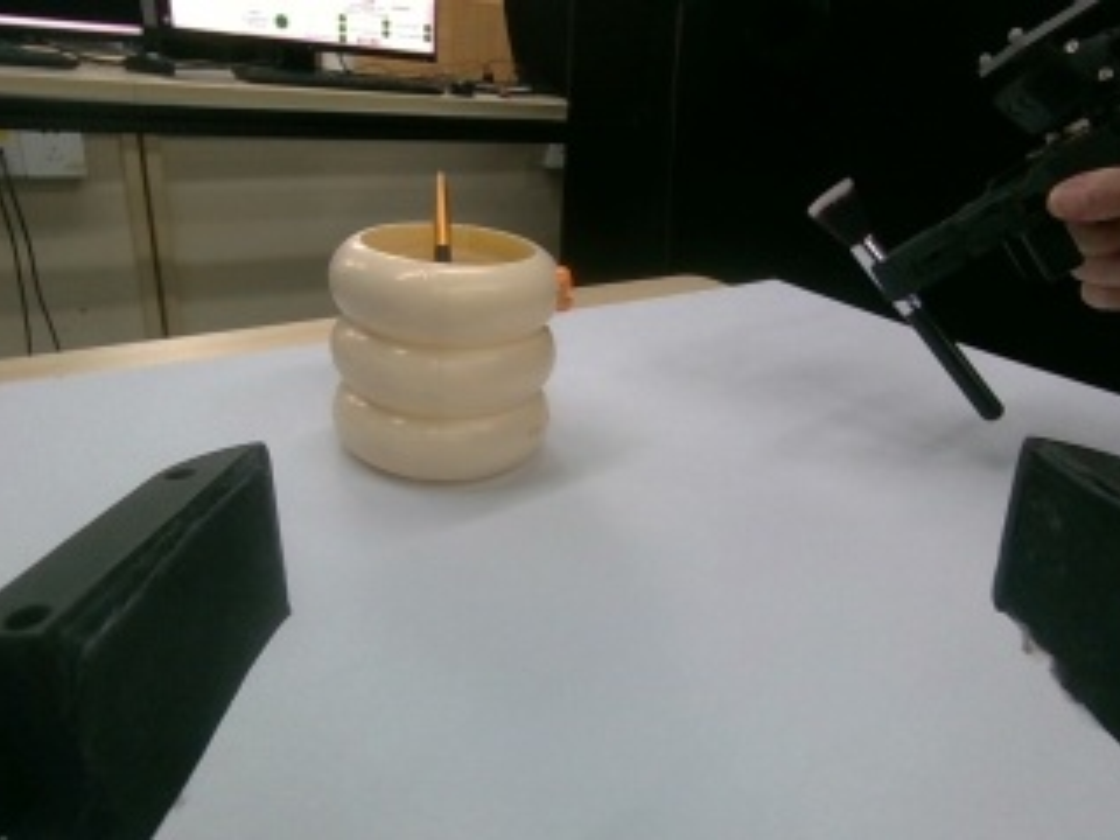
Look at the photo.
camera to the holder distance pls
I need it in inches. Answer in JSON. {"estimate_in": 12.4}
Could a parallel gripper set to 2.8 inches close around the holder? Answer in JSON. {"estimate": false}
